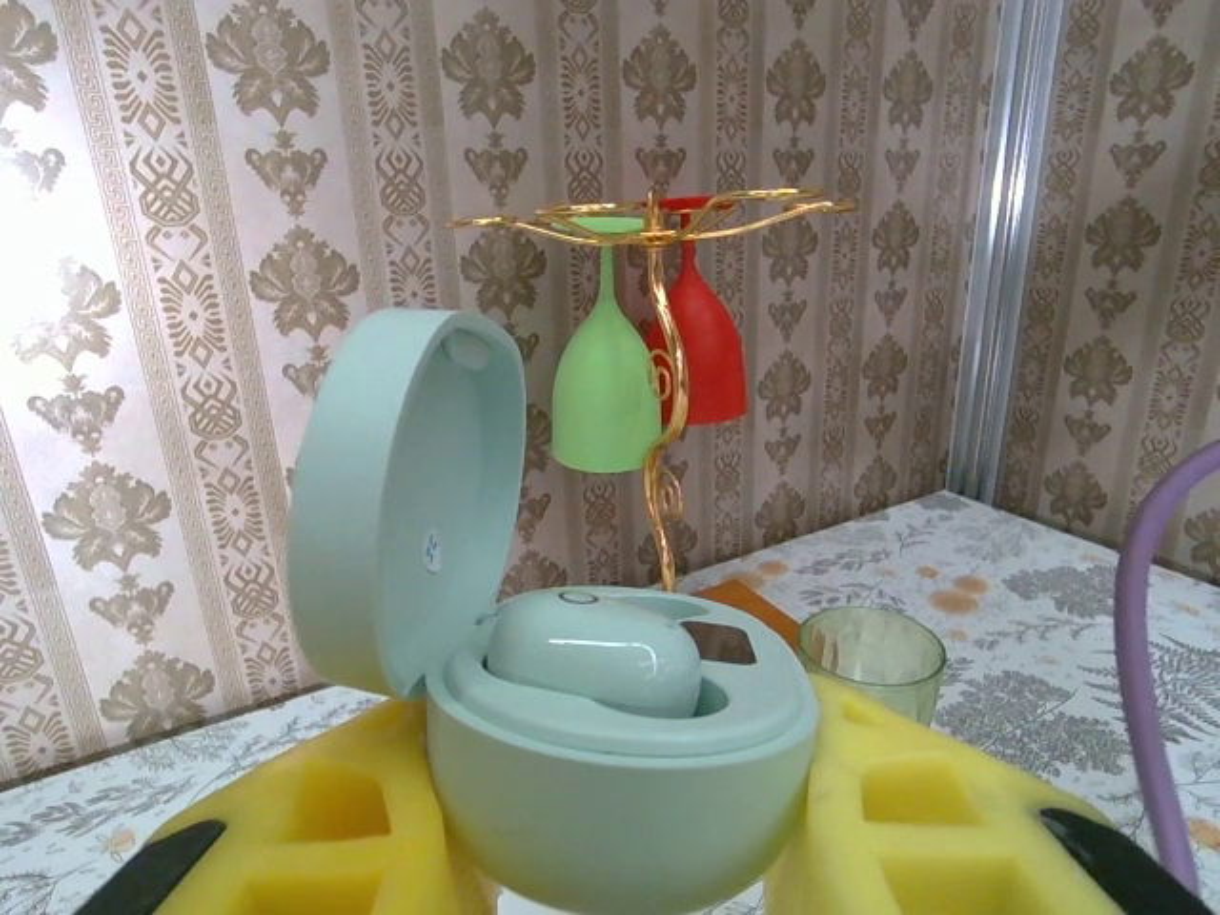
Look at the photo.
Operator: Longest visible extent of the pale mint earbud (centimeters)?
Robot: approx. 2.0 cm
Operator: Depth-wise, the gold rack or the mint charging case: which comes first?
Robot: the mint charging case
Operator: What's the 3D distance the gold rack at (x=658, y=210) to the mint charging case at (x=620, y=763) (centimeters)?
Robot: approx. 44.2 cm
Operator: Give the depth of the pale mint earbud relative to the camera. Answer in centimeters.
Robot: approx. 6.7 cm
